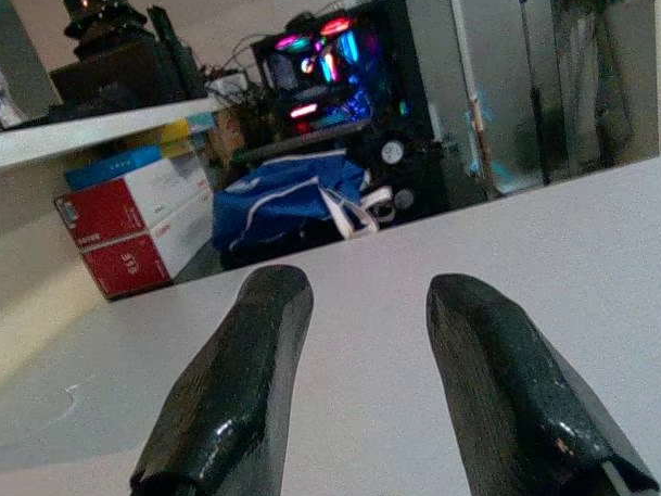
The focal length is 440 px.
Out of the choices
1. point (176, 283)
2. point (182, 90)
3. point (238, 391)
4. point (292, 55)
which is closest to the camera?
point (238, 391)

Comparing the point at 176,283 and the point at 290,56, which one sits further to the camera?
the point at 290,56

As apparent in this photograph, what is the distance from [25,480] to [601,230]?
2.055ft

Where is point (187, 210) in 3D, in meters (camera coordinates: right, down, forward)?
(-0.296, -0.077, 0.908)

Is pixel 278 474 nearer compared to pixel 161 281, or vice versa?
pixel 278 474

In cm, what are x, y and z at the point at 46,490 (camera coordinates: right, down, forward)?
(-24.3, 20.7, 37.5)

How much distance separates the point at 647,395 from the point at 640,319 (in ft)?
0.273

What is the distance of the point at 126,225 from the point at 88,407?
37.8 centimetres

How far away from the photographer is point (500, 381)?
0.064 metres

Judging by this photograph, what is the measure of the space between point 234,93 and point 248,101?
0.052 metres

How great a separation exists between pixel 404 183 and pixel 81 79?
709 millimetres

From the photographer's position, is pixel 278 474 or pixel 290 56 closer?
pixel 278 474

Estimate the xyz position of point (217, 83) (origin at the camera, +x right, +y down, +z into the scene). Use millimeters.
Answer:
(-286, -417, 1112)

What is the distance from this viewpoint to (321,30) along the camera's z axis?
3.635 feet

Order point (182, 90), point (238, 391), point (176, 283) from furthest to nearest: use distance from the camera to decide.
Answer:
point (182, 90) → point (176, 283) → point (238, 391)

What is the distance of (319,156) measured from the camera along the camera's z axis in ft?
2.758

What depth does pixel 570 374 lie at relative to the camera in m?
0.064

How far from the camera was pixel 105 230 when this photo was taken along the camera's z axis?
77.9cm

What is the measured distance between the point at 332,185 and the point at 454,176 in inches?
11.58

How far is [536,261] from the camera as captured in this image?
0.468 meters

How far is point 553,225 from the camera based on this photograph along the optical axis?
1.751 ft

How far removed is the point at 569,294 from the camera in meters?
0.397

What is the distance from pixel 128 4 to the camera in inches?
36.81
